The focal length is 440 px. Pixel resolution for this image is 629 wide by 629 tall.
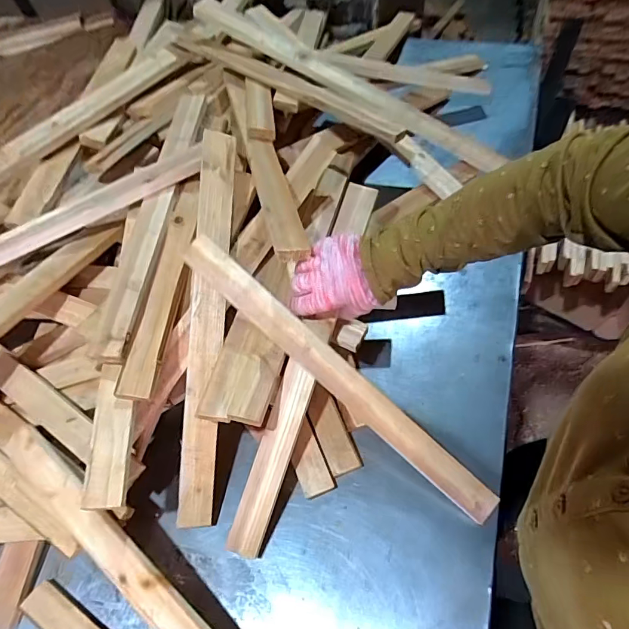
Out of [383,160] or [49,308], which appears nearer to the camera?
[49,308]

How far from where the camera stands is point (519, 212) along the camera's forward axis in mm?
410

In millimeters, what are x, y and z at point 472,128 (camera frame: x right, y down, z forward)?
(335, -375, 969)

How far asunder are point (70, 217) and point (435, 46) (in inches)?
35.03

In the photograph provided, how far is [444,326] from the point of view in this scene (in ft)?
2.220

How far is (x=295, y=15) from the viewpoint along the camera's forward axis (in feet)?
3.901

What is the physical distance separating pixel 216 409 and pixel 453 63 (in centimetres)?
90.6

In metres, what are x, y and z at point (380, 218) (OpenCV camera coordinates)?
(0.110, -0.144, 0.734)

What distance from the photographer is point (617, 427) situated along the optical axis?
0.234 m

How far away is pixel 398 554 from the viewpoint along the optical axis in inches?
19.87

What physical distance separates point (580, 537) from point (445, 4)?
2.721 metres

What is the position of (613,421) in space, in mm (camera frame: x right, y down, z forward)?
(173, 62, 237)

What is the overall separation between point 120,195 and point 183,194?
83mm

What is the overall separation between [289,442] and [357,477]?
11.1 centimetres

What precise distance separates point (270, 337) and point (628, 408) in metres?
0.391

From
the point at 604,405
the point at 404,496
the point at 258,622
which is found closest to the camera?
the point at 604,405

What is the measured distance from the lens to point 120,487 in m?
0.450

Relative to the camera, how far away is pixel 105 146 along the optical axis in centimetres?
79.8

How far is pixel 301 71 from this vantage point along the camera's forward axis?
0.828 m

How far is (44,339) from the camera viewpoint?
64.1 cm

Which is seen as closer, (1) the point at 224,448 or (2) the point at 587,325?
(1) the point at 224,448

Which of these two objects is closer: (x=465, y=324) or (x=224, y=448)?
(x=224, y=448)

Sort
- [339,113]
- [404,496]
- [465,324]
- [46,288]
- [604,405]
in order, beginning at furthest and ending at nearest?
[339,113], [465,324], [46,288], [404,496], [604,405]
